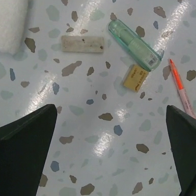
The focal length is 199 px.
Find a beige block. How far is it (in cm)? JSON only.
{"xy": [82, 44], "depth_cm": 25.4}
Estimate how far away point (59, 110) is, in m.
0.268
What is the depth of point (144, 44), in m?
0.264
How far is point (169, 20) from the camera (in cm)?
27.8
